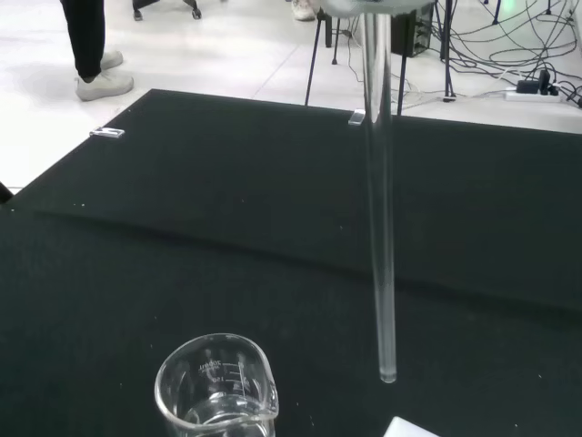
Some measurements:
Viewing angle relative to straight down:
53°
